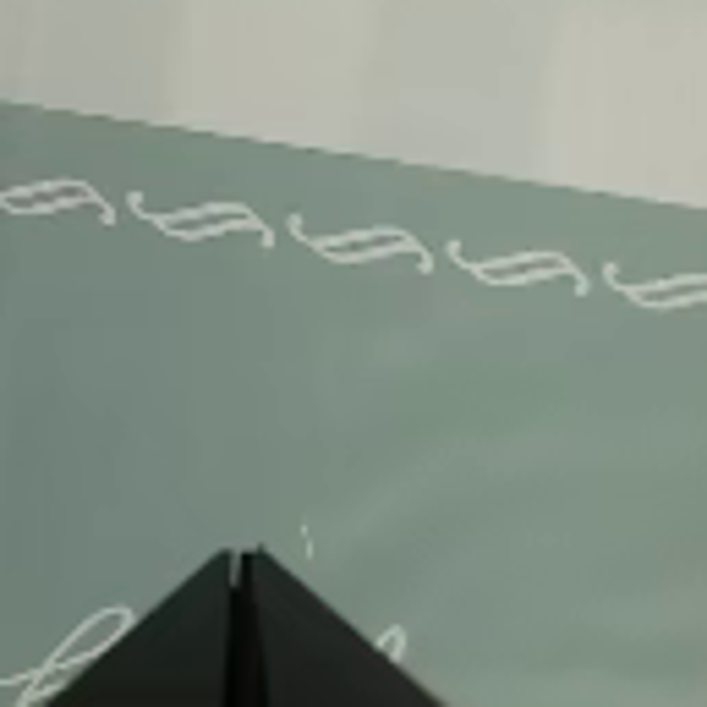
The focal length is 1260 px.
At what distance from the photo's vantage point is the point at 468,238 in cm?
29.3

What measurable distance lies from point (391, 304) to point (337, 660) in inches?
6.00

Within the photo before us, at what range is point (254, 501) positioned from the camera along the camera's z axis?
303 millimetres

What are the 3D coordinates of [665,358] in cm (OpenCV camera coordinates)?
(7.3, 0.1, 30.6)

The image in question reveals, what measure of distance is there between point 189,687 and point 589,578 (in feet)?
0.630

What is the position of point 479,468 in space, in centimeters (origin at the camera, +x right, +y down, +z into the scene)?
(3.0, 2.8, 30.7)

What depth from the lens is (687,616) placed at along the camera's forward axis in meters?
0.322

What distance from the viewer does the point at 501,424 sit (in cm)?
30.5

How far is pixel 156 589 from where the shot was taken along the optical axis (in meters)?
0.306

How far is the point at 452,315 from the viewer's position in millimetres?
297

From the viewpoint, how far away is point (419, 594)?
314 millimetres

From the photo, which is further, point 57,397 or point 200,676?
point 57,397

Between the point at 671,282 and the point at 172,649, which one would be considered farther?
the point at 671,282

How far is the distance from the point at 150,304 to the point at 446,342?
0.230 feet

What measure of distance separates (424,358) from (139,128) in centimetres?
8.5

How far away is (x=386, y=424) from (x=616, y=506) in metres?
0.060

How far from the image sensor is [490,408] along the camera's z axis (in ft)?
0.997

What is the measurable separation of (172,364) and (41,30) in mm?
81

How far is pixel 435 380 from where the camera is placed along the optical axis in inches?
11.84

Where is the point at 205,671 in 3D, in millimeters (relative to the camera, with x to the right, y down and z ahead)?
(-18, 38, 148)

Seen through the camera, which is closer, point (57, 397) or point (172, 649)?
point (172, 649)
